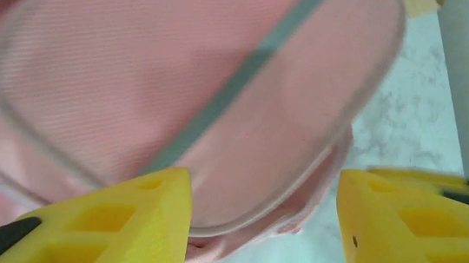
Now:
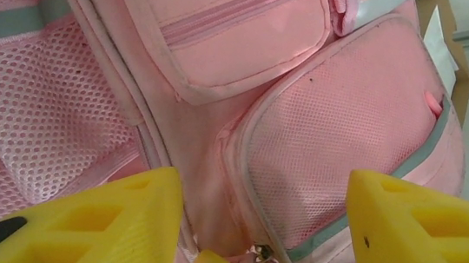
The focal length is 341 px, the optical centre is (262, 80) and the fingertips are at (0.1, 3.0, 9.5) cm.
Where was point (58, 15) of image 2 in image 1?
out of view
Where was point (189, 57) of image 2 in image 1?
out of view
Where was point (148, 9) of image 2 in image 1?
out of view
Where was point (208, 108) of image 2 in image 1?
out of view
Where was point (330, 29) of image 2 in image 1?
out of view
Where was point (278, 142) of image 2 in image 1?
[47, 63]
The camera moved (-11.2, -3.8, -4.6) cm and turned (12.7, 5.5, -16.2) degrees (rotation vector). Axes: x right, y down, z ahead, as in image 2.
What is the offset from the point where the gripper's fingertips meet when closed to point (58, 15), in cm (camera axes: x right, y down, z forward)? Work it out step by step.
Same point in image 1: out of view, so can't triangulate
Depth ≈ 14.2 cm
Right of the camera = (x - centre x) · depth / focal length = (58 - 262) · 14.2 / 341 = -8.5 cm
Down from the camera = (y - centre y) · depth / focal length = (15 - 80) · 14.2 / 341 = -2.7 cm
From the fingertips = (right, down, depth) - fingertips = (-8.5, -2.7, 14.2) - (0.1, 3.0, 9.5) = (-8.6, -5.7, 4.7) cm
If I closed now, would that point be between the fingertips? no
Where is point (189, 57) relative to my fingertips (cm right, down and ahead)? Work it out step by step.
Same point in image 1: out of view, so can't triangulate
Depth ≈ 16.2 cm
Right of the camera = (x - centre x) · depth / focal length = (189 - 262) · 16.2 / 341 = -3.5 cm
Down from the camera = (y - centre y) · depth / focal length = (57 - 80) · 16.2 / 341 = -1.1 cm
From the fingertips = (right, down, depth) - fingertips = (-3.5, -1.1, 16.2) - (0.1, 3.0, 9.5) = (-3.6, -4.1, 6.7) cm
If I closed now, would that point be between the fingertips? no
